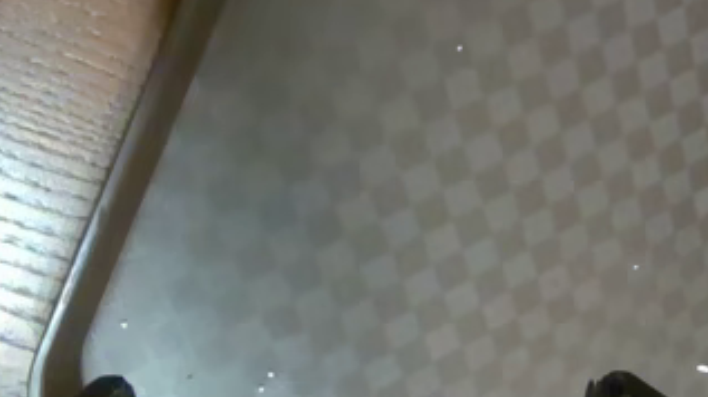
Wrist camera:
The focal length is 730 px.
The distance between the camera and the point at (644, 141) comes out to 27.8 centimeters.
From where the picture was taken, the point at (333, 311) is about 25.6 centimeters away.
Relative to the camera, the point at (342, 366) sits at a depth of 26.4 centimeters.
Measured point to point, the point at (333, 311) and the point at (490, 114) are 8.8 centimeters apart.
